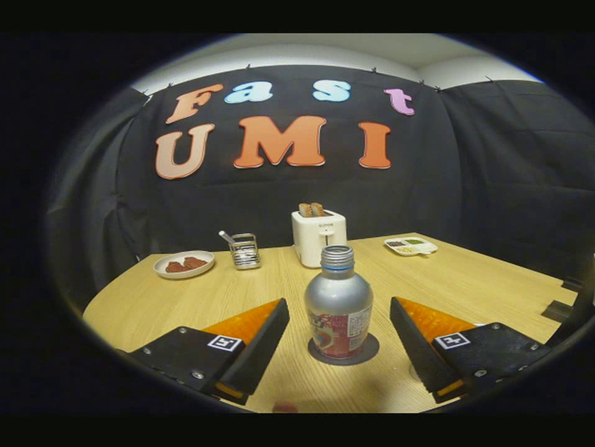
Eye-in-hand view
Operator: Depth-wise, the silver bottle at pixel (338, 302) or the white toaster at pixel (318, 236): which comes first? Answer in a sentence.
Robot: Of the white toaster at pixel (318, 236) and the silver bottle at pixel (338, 302), the one nearer the lens is the silver bottle.
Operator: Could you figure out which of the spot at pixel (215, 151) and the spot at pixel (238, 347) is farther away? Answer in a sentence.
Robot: Comparing how far the spot at pixel (215, 151) and the spot at pixel (238, 347) are from the camera, the farther is the spot at pixel (215, 151).
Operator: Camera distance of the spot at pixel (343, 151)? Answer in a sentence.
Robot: The distance between the lens and the spot at pixel (343, 151) is 66.1cm.
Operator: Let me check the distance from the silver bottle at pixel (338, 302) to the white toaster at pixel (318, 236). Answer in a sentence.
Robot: As the crow flies, the silver bottle at pixel (338, 302) to the white toaster at pixel (318, 236) is 32.1cm.
